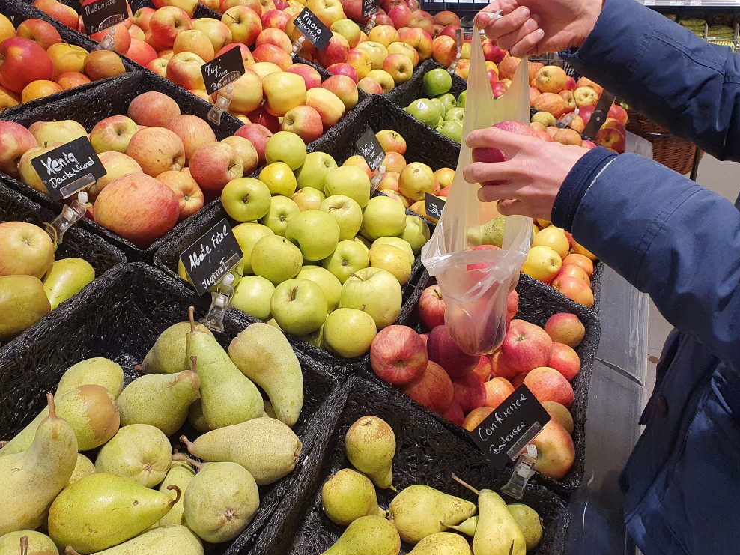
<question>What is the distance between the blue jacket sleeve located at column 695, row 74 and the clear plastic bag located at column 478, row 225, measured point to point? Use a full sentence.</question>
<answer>The distance from the blue jacket sleeve located at column 695, row 74 to the clear plastic bag located at column 478, row 225 is 0.302 meters.</answer>
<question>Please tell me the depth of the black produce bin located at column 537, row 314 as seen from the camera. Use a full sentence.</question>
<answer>The estimated depth of the black produce bin located at column 537, row 314 from the camera is 1.095 meters.</answer>
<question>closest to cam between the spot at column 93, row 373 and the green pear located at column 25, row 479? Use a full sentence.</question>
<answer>Of the spot at column 93, row 373 and the green pear located at column 25, row 479, the camera is closer to the green pear located at column 25, row 479.</answer>
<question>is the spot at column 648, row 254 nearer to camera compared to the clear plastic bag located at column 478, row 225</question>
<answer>Yes.</answer>
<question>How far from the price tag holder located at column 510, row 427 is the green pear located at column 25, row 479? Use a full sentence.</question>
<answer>The vector from the green pear located at column 25, row 479 to the price tag holder located at column 510, row 427 has a length of 0.456 meters.</answer>
